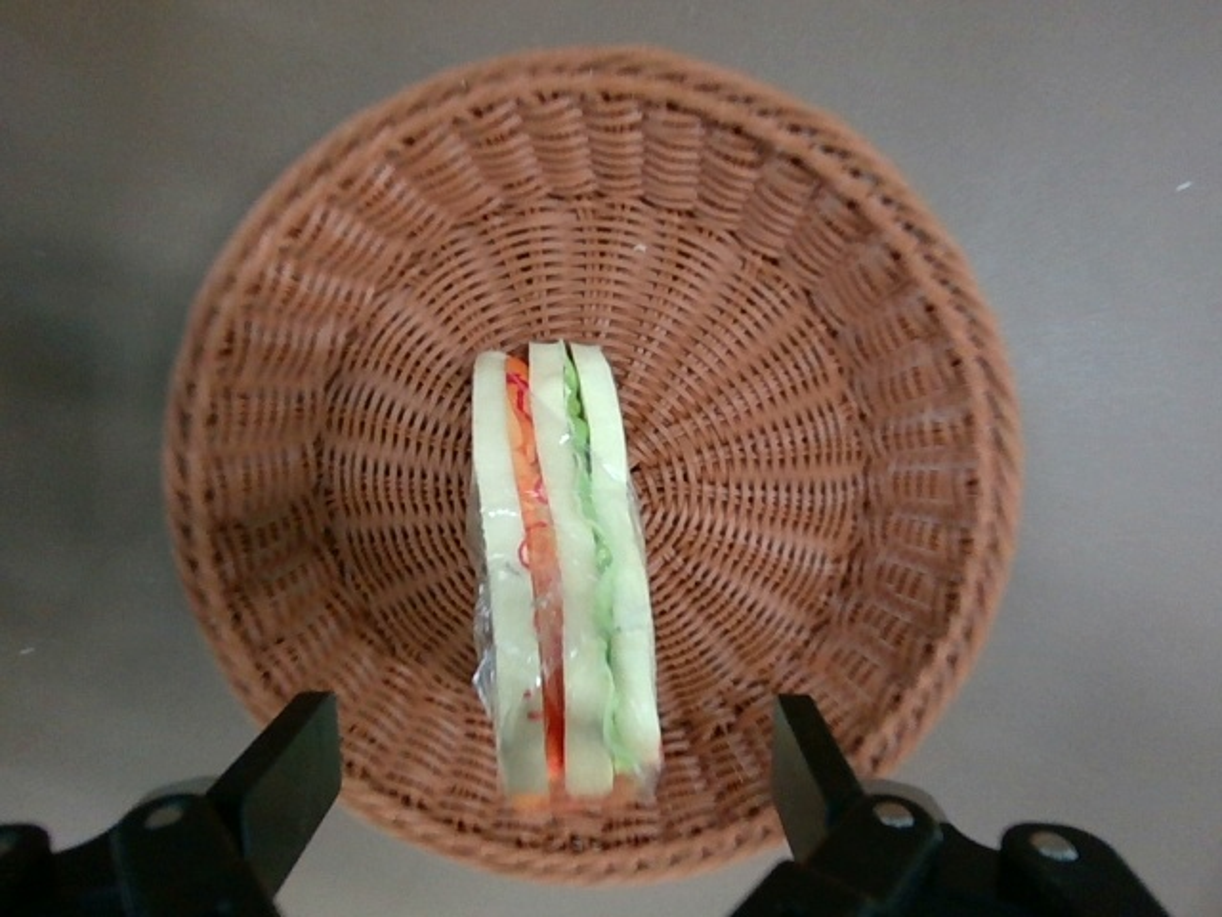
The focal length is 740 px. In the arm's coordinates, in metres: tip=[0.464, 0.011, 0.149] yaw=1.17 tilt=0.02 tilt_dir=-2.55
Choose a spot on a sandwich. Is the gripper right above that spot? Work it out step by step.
Sandwich: pixel (558, 574)
Spot straight below the gripper: (575, 626)
Offset right in the picture: about -0.005 m
Offset up in the picture: about 0.013 m
Picture right, in the arm's axes = (cos(yaw), sin(yaw)) = (cos(1.17), sin(1.17)) = (0.390, 0.921)
Picture up, in the arm's axes = (-sin(yaw), cos(yaw)) = (-0.921, 0.390)
Move = offset right * picture right + offset up * picture up = -0.005 * (0.390, 0.921) + 0.013 * (-0.921, 0.390) = (-0.014, 0.000) m
New position = tip + move = (0.464, 0.011) + (-0.014, 0.000) = (0.450, 0.011) m
Length of the move = sqrt((-0.014)^2 + 0.000^2) = 0.014 m
Lined up (within 0.02 m)? 0.014 < 0.02, so yes
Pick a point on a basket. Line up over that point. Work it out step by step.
Basket: pixel (821, 383)
Spot straight below the gripper: (575, 626)
Offset right in the picture: about 0.091 m
Offset up in the picture: about 0.065 m
Picture right, in the arm's axes = (cos(yaw), sin(yaw)) = (cos(1.17), sin(1.17)) = (0.390, 0.921)
Picture up, in the arm's axes = (-sin(yaw), cos(yaw)) = (-0.921, 0.390)
Move = offset right * picture right + offset up * picture up = 0.091 * (0.390, 0.921) + 0.065 * (-0.921, 0.390) = (-0.024, 0.109) m
New position = tip + move = (0.464, 0.011) + (-0.024, 0.109) = (0.440, 0.120) m
Length of the move = sqrt((-0.024)^2 + 0.109^2) = 0.112 m
Lined up before moving (within 0.02 m)? 0.112 >= 0.02, so no
